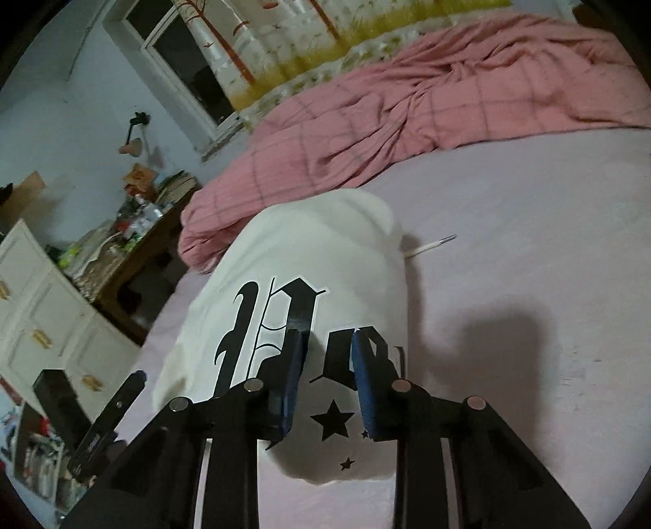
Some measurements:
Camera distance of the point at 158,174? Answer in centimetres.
That's 130.6 centimetres.

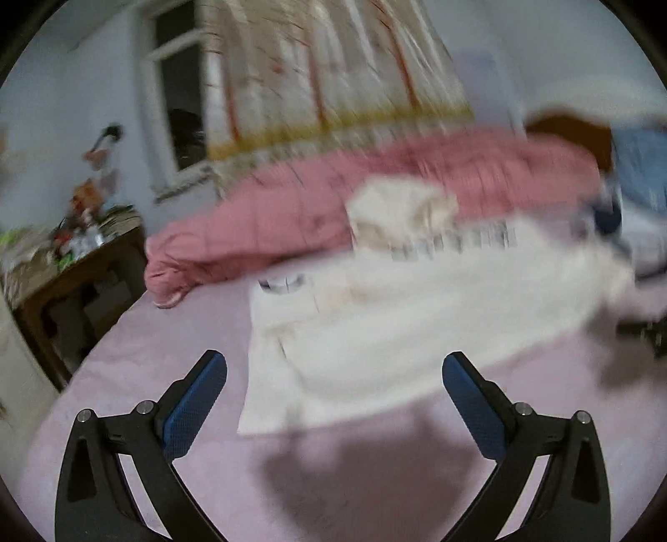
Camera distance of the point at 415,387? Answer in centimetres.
That's 22.7 centimetres.

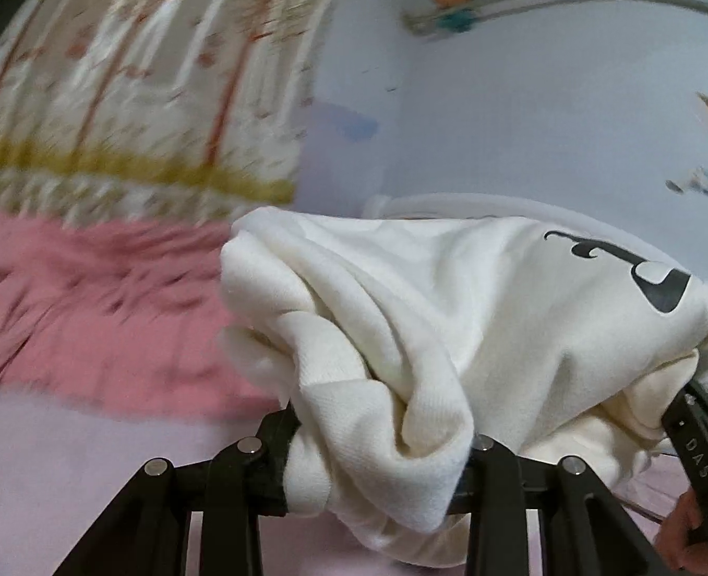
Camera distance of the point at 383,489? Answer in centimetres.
That's 6.2 centimetres.

